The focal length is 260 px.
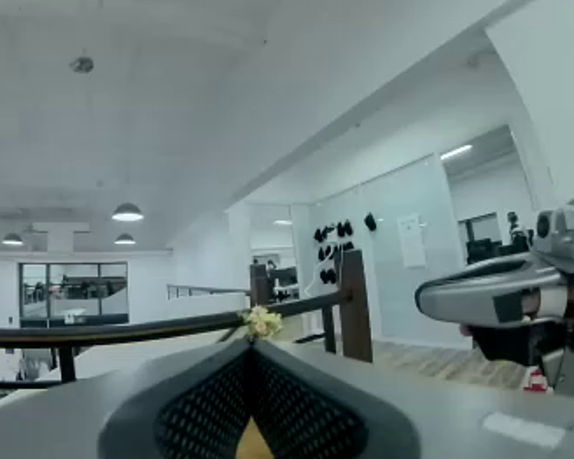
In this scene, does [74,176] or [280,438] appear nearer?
[280,438]

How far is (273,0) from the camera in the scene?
2.08 metres

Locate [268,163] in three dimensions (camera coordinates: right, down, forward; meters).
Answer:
(-0.167, -0.624, 2.438)

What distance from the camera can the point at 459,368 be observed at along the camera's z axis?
2.37 m

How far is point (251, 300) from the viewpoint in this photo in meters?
2.98

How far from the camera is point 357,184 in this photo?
414.6cm

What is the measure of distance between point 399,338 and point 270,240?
2579 mm

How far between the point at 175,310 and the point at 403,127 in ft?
12.17

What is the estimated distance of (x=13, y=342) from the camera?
26.14 inches

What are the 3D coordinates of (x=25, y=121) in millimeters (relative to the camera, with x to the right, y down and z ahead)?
(-3487, -1455, 2338)

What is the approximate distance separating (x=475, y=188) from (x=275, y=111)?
374.3 centimetres

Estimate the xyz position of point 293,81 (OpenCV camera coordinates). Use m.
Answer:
(0.081, -1.280, 2.097)

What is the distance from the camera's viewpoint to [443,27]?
1.06 metres

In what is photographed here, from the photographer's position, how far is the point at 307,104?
1971 mm

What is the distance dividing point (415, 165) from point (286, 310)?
2.91m

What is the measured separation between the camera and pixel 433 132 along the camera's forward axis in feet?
10.15

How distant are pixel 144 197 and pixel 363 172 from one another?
14.412 feet

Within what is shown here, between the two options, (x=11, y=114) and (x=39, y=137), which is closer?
(x=11, y=114)

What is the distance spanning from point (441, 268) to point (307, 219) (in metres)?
2.54

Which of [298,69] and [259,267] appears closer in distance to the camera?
[298,69]

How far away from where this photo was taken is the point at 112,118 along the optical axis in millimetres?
2962

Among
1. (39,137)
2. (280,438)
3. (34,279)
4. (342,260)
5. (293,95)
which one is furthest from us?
(34,279)

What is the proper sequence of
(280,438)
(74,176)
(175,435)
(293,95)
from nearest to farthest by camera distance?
1. (175,435)
2. (280,438)
3. (293,95)
4. (74,176)
